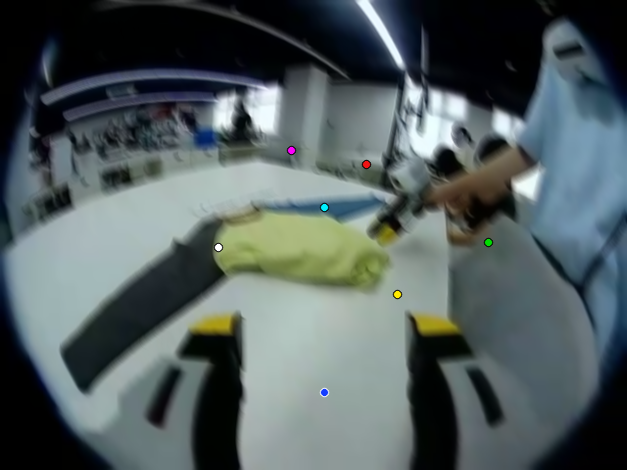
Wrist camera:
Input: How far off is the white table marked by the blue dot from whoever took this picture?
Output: 15.5 centimeters
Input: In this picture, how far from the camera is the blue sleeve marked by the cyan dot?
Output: 60.1 centimeters
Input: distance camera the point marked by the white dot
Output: 33.7 centimeters
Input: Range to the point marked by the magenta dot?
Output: 297.8 centimeters
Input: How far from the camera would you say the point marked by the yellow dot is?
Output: 30.1 centimeters
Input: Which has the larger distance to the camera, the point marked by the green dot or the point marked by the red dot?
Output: the point marked by the red dot
